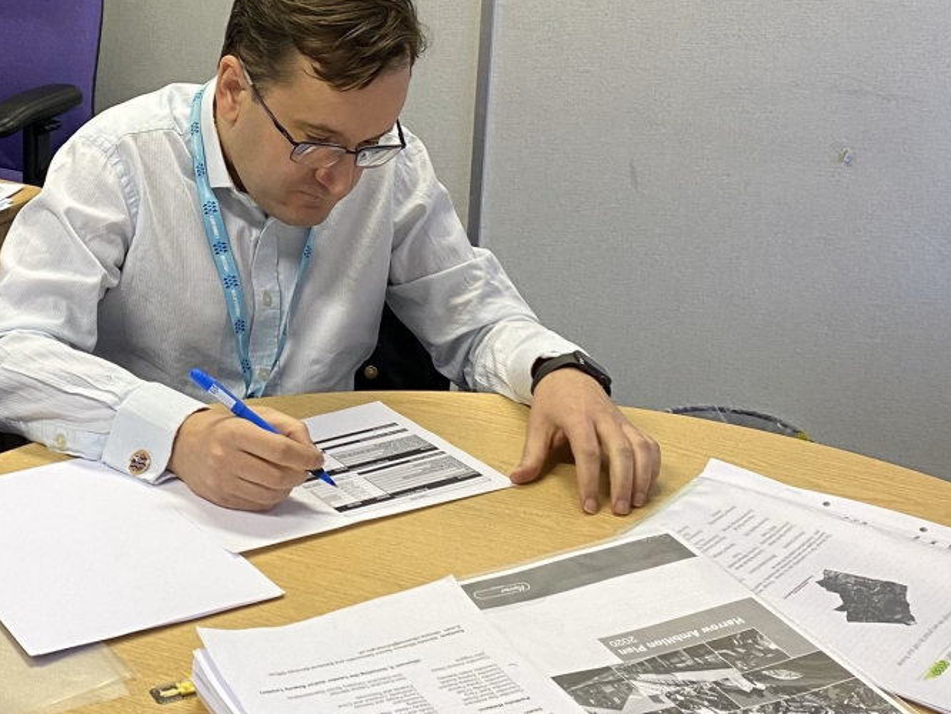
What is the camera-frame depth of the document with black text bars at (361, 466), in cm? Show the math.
Edge pixels: (159, 490), (509, 481)
Real span across the line of sight ≈ 33.9 cm
Span in the image = √((509 − 159)² + (490 − 481)²) = 350 px
Focal length ≈ 1270 px
Distance = focal length × real span ÷ span in the image = 1270 × 33.9 ÷ 350 = 123.0 cm
